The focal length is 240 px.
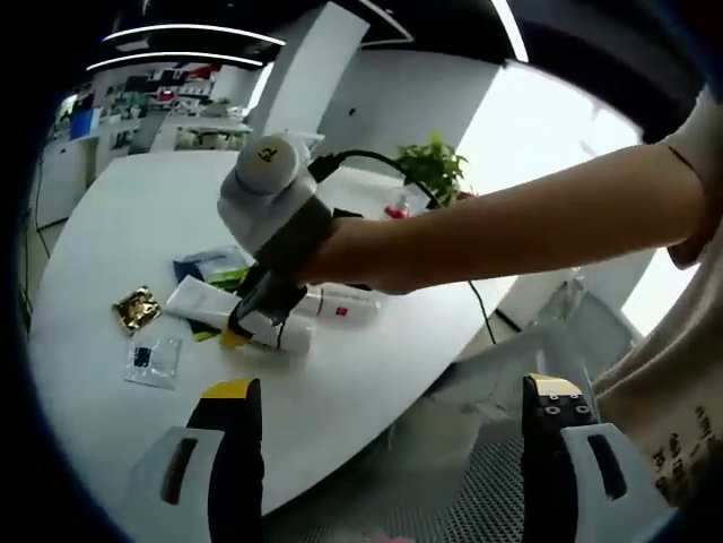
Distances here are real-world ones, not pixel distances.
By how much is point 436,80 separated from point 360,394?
3.168 meters

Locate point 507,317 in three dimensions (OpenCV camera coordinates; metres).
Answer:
(1.324, 0.427, 2.315)

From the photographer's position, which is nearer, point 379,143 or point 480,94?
point 480,94

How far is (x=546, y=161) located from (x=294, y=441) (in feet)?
8.619

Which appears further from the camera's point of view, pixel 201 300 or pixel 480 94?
pixel 480 94

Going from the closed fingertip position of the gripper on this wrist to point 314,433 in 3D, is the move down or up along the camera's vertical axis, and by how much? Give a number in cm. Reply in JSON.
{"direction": "down", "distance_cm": 9.2}

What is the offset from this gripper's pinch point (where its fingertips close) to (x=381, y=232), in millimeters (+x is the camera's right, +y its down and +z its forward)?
(0, -77, 16)

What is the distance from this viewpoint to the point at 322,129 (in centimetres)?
311.2

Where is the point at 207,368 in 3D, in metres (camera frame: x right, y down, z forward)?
(-0.175, 0.089, 0.174)

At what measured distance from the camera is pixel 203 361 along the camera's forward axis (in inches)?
6.97

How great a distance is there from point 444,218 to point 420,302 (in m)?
0.320

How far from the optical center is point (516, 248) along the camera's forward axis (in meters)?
0.116

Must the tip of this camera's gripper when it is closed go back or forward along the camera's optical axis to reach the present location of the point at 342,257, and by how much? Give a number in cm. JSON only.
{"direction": "forward", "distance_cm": 2.1}

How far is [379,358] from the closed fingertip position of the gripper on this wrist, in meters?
0.172

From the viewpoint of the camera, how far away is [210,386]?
16.2 centimetres

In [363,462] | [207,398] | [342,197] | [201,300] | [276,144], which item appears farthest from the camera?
[342,197]

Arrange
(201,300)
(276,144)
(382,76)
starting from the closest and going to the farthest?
(276,144) < (201,300) < (382,76)

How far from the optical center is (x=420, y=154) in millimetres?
1022

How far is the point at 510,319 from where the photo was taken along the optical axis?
230.7 centimetres

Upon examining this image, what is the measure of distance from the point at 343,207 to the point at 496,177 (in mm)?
2062

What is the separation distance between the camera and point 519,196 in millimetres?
113

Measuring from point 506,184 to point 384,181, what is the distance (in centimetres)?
143.0

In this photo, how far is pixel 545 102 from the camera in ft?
4.992

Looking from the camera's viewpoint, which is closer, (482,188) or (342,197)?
(342,197)

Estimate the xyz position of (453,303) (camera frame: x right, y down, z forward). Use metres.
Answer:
(0.144, 0.055, 0.485)

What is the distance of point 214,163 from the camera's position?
0.614 meters

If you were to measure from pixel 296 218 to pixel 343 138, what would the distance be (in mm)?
3474
